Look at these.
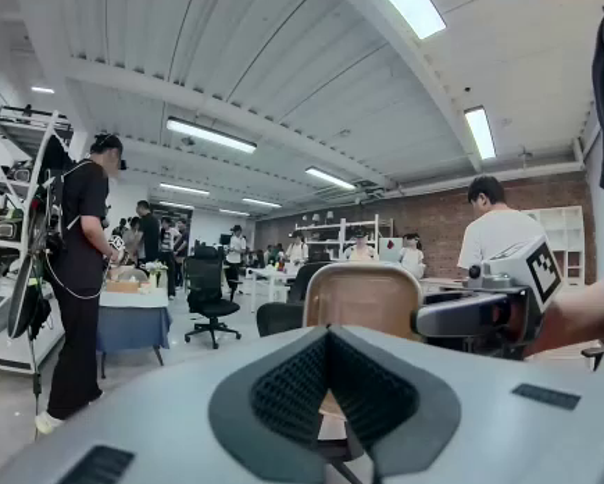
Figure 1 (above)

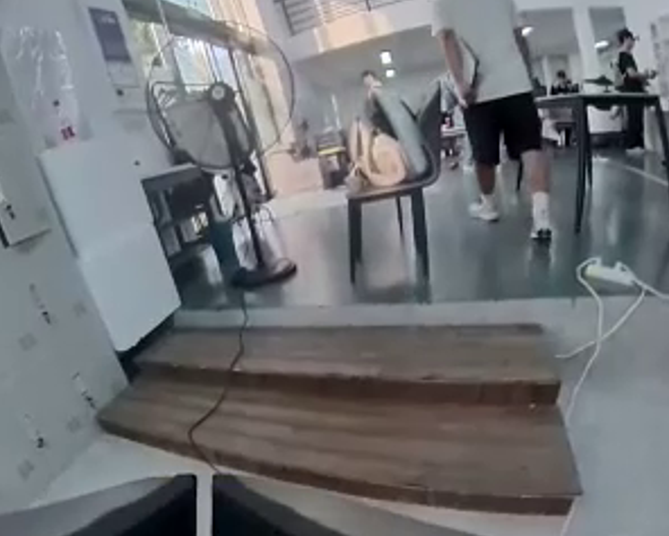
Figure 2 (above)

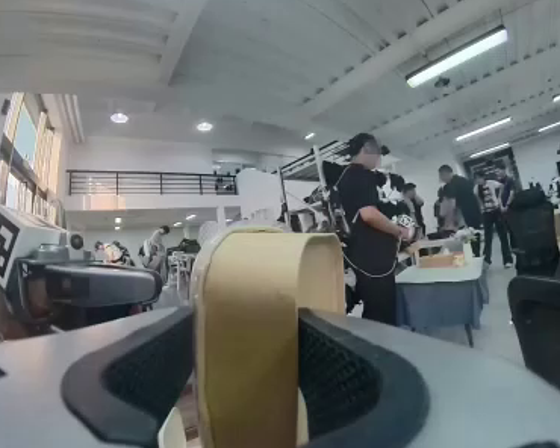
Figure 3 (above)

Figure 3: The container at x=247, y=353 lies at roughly 9.1 centimeters from the camera.
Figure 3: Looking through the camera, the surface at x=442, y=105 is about 316.2 centimeters away.
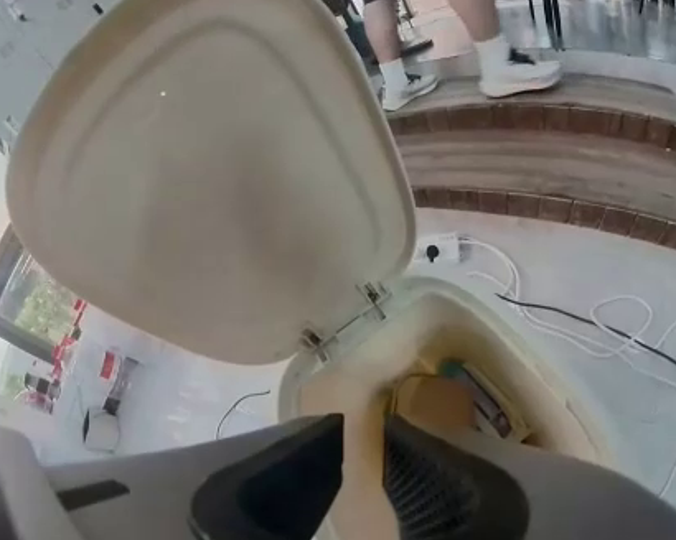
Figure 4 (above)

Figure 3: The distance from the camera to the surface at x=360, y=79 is 227.5 centimeters.
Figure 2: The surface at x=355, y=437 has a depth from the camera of 105.0 centimeters.
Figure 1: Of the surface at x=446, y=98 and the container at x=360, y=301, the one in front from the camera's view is the container at x=360, y=301.
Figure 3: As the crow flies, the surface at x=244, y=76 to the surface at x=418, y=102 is 285.8 centimeters.
